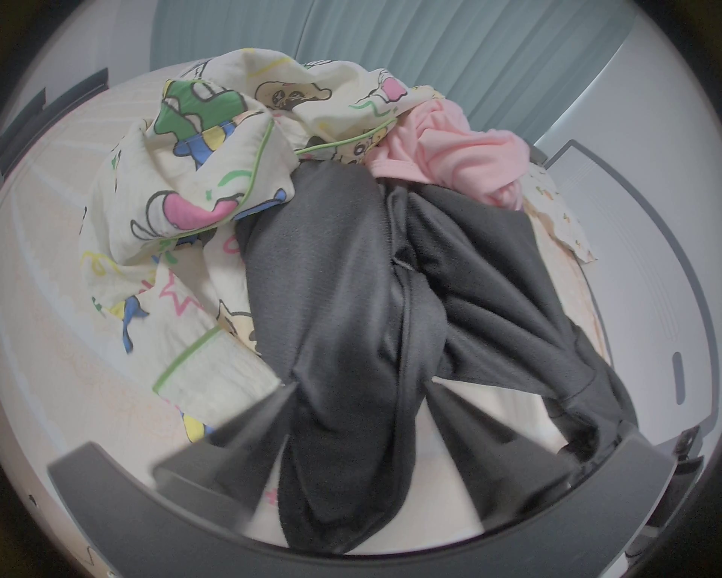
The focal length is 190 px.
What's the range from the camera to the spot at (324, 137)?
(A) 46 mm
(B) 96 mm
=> (B)
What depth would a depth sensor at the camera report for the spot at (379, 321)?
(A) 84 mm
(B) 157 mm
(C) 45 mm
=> (A)
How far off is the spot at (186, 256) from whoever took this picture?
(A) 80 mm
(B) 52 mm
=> (A)
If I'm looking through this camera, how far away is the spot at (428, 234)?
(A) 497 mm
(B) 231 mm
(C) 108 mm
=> (C)
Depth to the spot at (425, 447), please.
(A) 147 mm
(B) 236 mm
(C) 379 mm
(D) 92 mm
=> (D)
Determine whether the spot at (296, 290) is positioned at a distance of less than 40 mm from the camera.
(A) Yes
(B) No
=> (B)
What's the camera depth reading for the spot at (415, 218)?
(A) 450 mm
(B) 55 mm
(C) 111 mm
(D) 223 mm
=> (C)
